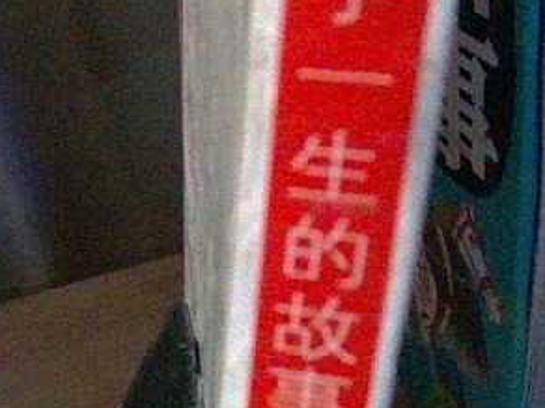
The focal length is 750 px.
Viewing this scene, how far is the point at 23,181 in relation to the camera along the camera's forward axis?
0.437 meters

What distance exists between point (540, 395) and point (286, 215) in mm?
171

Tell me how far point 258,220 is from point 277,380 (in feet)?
0.046

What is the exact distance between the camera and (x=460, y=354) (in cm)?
23.3

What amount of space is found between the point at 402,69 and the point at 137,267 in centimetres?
36.7

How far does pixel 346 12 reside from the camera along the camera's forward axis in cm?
5.6

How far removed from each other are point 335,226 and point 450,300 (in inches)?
6.84

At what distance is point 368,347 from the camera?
0.064 m

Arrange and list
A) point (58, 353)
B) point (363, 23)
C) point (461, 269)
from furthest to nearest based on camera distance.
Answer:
point (58, 353) → point (461, 269) → point (363, 23)

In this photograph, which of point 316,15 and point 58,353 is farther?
point 58,353

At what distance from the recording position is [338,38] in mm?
57

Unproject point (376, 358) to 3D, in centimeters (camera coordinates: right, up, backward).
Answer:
(0.8, -1.3, -6.4)

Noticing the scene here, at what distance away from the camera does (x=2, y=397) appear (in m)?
0.330

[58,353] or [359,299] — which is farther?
[58,353]

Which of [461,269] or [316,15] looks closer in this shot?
[316,15]

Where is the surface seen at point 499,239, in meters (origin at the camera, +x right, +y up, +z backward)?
(0.054, -0.008, -0.189)

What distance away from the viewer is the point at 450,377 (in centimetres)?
24.3

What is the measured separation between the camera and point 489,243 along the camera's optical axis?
0.194m

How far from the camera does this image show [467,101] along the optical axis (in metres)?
0.179

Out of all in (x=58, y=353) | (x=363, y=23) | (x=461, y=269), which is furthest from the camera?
(x=58, y=353)

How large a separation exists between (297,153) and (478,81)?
0.122 m

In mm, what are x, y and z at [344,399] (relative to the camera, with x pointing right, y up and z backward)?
(6, -16, -65)
